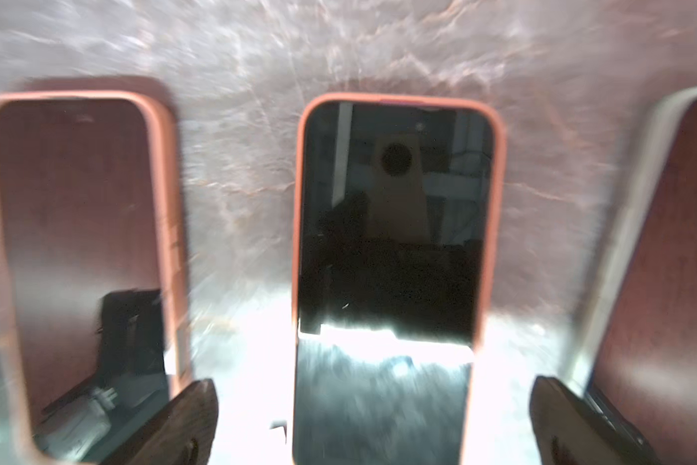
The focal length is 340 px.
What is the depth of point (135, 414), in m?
0.146
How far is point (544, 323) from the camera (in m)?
0.137
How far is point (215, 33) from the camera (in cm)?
13.4
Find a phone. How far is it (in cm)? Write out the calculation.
Position in the image: (399, 169)
Endpoints: (293, 286), (487, 300)
Size in pixels = √((487 − 293)² + (300 − 286)²) = 195 px
Real size ≈ 7.7 cm
Distance = focal length × real size / size in pixels = 340 × 7.7 / 195 = 13.4 cm
